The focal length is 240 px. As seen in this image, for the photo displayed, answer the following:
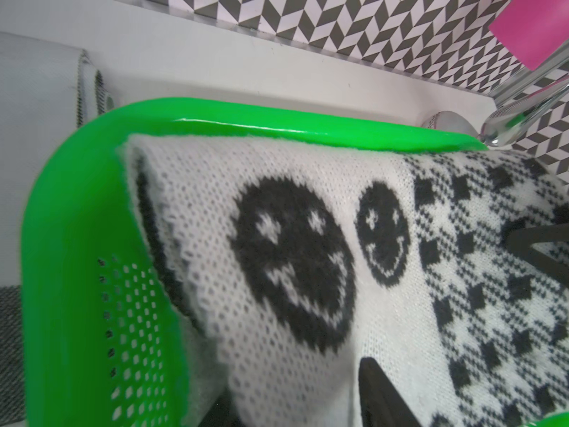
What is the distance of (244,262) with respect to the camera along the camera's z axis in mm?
79

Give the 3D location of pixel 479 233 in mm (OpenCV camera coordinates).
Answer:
(151, 14, 183)

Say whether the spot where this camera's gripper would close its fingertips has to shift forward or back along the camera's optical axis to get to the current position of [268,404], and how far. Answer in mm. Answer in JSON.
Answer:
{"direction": "back", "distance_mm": 27}

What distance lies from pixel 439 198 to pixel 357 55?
32.2 centimetres

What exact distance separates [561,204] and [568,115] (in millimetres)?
517

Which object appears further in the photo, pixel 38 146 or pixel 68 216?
pixel 38 146

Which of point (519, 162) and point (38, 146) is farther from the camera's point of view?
point (519, 162)

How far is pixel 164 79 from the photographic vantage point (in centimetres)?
25.1

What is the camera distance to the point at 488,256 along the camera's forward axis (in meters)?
0.183

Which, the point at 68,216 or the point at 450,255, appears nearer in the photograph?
the point at 68,216

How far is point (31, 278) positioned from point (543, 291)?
1.023 ft

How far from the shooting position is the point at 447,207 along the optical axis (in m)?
0.176

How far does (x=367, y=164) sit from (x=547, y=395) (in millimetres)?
216

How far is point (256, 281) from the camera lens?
0.078 meters

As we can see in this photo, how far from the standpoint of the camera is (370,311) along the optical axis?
0.400 ft

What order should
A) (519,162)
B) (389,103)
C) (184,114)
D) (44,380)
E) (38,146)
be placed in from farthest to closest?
(389,103) > (519,162) > (38,146) > (184,114) > (44,380)

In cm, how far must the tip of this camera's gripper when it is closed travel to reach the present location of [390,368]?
6.9

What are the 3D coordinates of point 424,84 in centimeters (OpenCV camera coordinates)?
(27.8, -24.0, 47.9)

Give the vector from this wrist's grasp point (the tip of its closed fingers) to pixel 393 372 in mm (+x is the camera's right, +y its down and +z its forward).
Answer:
(59, 28, 34)

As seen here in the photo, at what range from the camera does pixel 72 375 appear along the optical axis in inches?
3.09

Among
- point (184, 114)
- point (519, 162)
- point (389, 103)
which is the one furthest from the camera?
point (389, 103)

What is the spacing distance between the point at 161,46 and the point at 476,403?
408 millimetres

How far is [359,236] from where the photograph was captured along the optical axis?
0.428ft

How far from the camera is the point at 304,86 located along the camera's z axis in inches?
13.21

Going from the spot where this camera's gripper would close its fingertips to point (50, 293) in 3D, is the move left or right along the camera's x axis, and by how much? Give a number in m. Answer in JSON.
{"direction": "left", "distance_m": 0.080}

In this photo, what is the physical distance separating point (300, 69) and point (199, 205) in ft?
1.078

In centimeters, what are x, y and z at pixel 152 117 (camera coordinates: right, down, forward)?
(-6.3, -4.2, 11.5)
